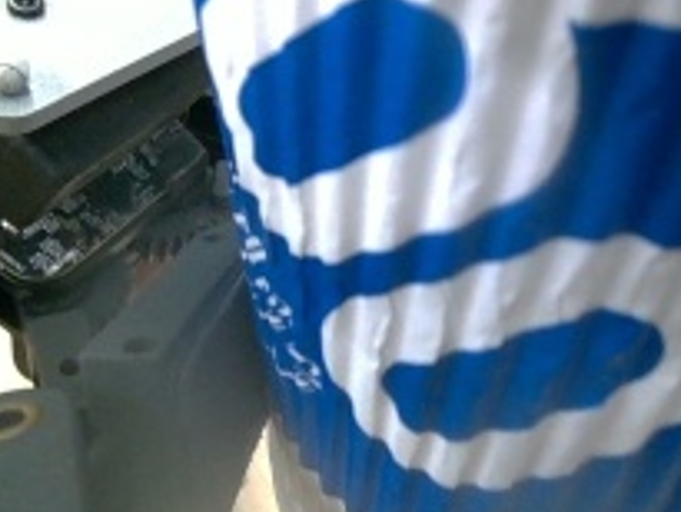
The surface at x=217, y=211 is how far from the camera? Close to 6.7 in.
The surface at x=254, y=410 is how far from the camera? Close to 3.3 in.
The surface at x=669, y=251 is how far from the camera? Close to 1.8 in.
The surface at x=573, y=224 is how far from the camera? Close to 1.8 in.
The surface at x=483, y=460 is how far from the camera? Close to 2.4 in.
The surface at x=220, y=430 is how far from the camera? Close to 3.1 in.
